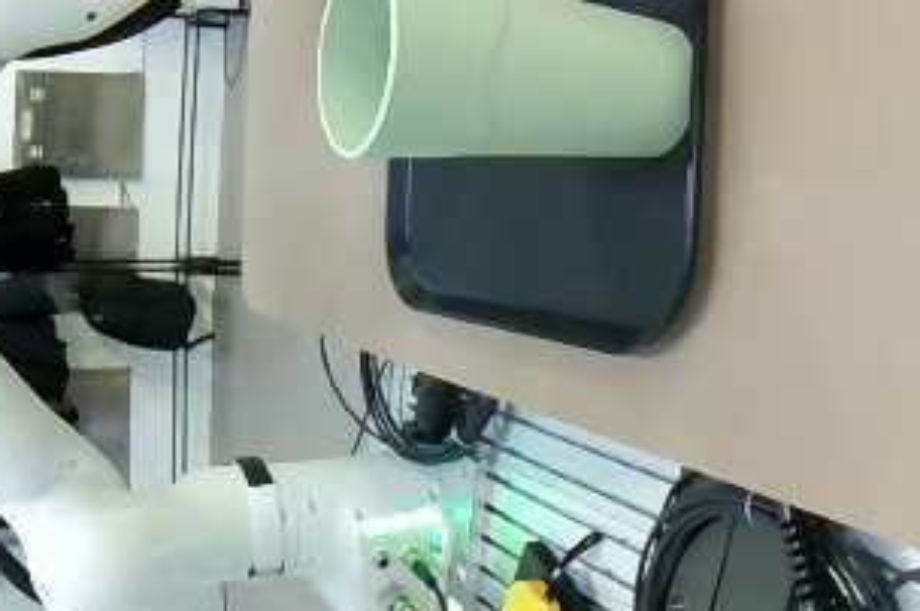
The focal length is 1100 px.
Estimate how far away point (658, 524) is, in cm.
71.4
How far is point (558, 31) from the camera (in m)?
0.445
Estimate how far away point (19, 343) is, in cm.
386.0
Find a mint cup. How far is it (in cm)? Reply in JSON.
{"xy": [443, 65], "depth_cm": 41.9}
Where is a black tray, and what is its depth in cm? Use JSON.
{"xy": [570, 249], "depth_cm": 58.9}
